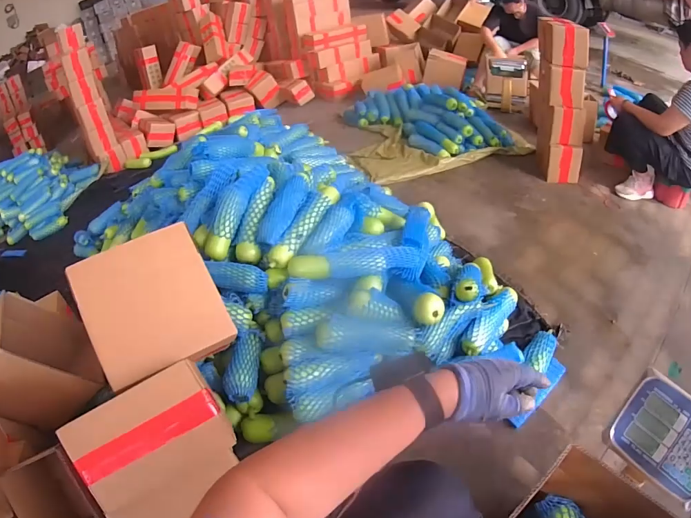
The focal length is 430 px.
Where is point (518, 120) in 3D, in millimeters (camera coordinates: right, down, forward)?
(1039, -844, 2300)

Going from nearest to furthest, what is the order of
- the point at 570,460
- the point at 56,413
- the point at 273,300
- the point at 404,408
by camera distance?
the point at 404,408 < the point at 570,460 < the point at 56,413 < the point at 273,300

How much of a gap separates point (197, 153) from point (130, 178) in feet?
4.65

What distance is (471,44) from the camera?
2592 mm

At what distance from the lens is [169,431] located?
0.59m

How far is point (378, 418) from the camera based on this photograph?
399mm

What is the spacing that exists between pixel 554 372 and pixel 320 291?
25.65 inches

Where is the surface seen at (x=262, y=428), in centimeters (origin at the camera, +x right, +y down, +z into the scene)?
(-19.3, 39.5, 92.0)

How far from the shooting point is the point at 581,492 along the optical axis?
544 mm

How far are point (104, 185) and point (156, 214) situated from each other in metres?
1.30

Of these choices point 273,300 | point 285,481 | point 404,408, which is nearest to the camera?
point 285,481

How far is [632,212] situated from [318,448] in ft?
5.61

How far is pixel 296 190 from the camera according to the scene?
1.09 metres

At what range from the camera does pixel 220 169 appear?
1.16 metres

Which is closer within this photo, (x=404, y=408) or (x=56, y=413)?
(x=404, y=408)

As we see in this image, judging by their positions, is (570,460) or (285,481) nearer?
(285,481)

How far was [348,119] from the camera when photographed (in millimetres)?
2298

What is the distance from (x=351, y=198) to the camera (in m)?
1.13

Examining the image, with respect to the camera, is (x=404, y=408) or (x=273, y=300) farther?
(x=273, y=300)

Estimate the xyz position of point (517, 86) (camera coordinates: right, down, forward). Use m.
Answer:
(1.014, -1.037, 2.216)

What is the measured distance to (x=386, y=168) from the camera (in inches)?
74.39

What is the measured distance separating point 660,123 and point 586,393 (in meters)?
1.17

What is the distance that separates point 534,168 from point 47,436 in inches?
81.15
